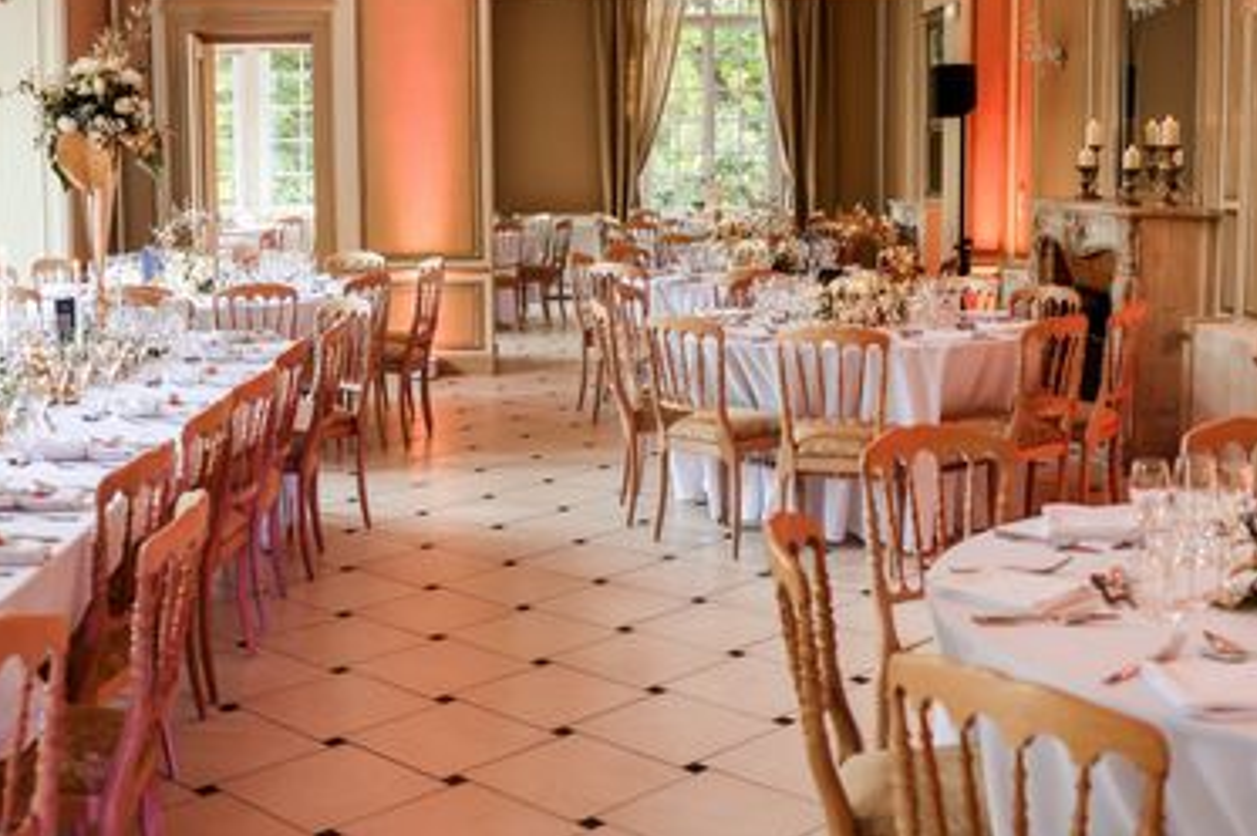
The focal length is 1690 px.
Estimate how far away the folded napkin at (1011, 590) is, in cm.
333.4
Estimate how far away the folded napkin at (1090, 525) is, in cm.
379.7
